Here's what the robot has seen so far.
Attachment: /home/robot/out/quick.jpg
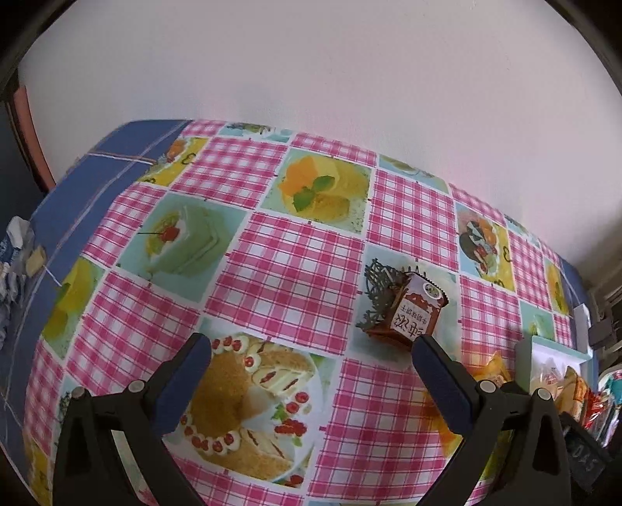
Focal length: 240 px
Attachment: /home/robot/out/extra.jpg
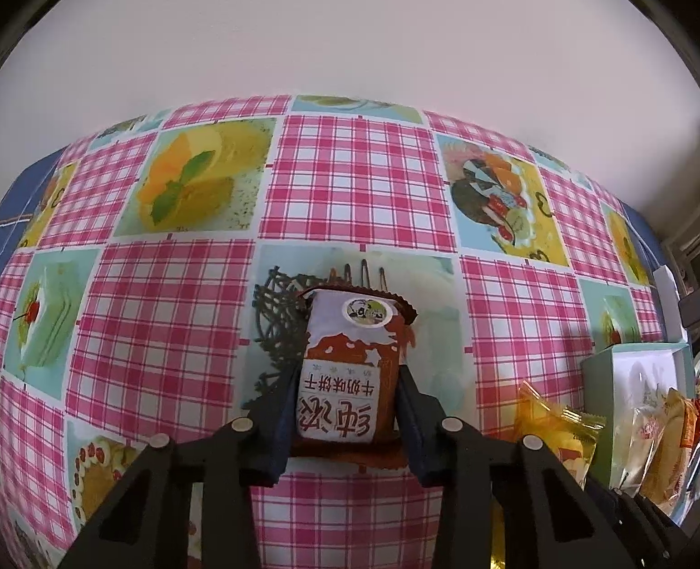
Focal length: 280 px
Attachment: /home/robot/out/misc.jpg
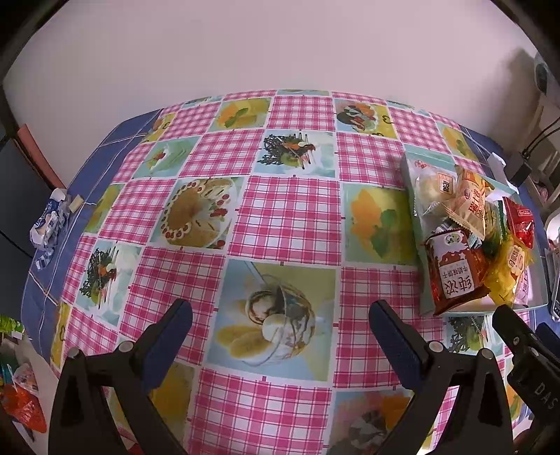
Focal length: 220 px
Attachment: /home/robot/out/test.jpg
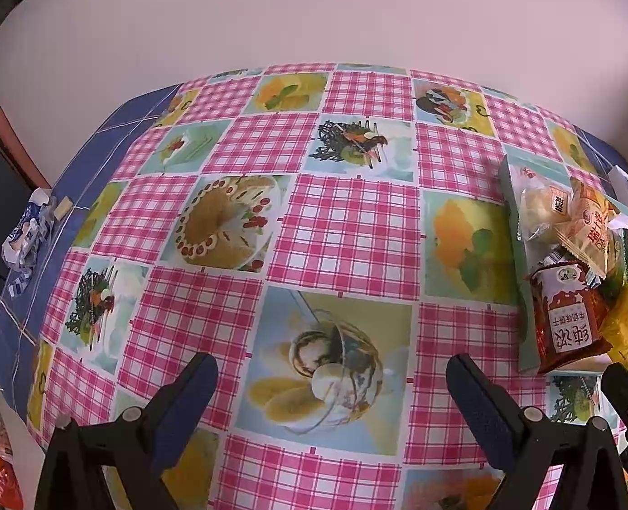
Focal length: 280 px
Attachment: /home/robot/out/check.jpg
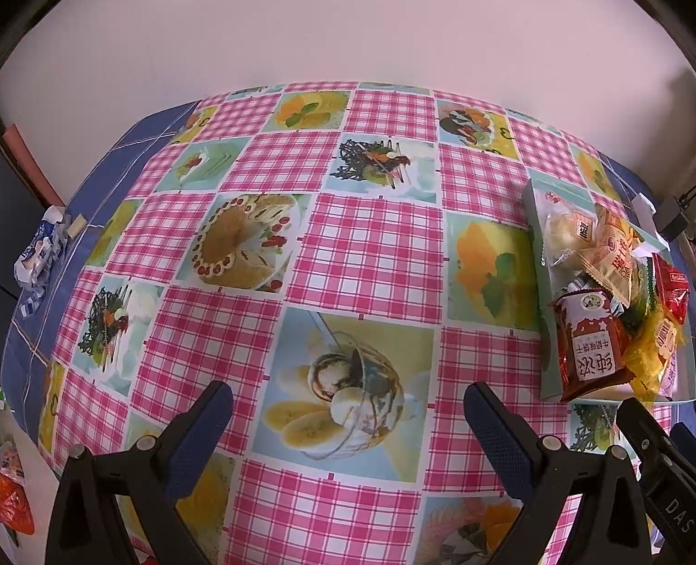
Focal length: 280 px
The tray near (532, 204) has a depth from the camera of 23.4 cm.
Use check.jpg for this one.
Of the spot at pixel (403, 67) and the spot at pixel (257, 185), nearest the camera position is the spot at pixel (257, 185).
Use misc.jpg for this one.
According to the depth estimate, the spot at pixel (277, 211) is 25.8 cm from the camera.
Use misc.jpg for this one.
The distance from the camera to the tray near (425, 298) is 17.0 cm.
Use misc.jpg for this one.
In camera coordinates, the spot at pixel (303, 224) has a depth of 24.6 cm.
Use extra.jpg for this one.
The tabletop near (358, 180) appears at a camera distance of 18.1 cm.
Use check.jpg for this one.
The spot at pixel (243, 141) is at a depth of 34.4 cm.
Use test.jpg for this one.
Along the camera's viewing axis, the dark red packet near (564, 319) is 12.6 cm out.
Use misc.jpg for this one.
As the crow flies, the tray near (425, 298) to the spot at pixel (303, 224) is 15.8 cm.
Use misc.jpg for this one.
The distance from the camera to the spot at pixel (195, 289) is 21.6 cm.
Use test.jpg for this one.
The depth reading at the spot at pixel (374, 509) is 12.3 cm.
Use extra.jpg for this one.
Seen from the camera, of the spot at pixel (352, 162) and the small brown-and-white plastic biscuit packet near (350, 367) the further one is the spot at pixel (352, 162).
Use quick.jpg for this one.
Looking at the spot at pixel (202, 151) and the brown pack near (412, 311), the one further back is the spot at pixel (202, 151).
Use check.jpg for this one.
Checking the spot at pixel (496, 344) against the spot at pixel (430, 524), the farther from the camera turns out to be the spot at pixel (496, 344).
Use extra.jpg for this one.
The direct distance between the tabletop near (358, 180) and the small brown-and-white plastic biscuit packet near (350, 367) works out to 12.8 cm.
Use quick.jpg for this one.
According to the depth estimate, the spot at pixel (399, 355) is 19.0 cm from the camera.
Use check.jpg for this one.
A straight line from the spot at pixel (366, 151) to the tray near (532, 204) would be 19.6 cm long.
